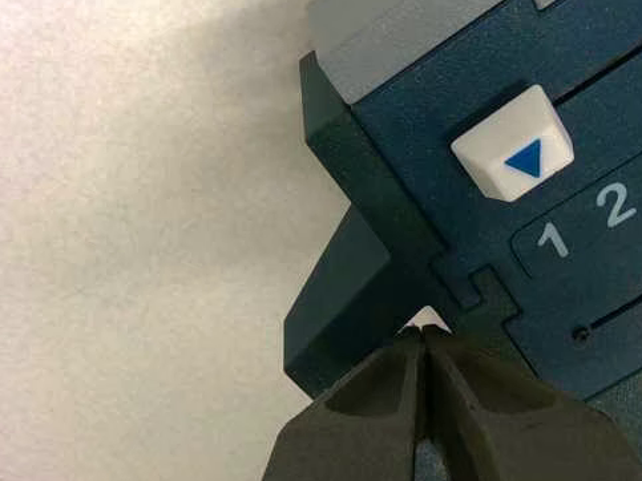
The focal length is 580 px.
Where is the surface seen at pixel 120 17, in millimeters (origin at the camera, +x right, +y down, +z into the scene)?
(-56, -63, 170)

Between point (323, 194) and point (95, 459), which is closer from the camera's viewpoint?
point (323, 194)

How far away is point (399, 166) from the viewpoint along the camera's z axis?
0.11 metres

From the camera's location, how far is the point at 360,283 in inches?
4.99

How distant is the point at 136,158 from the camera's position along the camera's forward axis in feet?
0.63

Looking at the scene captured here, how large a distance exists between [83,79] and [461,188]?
122 mm

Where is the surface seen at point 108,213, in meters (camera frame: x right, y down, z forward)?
(-0.070, -0.009, 0.201)

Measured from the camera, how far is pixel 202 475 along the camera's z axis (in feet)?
0.88

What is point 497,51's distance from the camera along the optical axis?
10.4cm

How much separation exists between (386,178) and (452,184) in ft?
0.04

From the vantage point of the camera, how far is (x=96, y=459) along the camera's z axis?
10.19 inches

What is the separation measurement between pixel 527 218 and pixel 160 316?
0.15 meters

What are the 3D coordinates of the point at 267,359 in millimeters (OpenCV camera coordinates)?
(-21, 48, 236)

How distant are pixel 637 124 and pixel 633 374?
0.223 ft

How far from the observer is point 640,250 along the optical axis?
125 millimetres

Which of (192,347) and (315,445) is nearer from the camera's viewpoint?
(315,445)

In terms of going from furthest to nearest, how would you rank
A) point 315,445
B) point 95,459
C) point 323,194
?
point 95,459 > point 323,194 > point 315,445

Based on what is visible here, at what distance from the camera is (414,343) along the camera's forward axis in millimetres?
117

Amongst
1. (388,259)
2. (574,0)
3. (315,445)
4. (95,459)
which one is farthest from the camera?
(95,459)

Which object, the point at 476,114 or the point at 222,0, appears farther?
the point at 222,0

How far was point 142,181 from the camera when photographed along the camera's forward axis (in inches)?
7.69
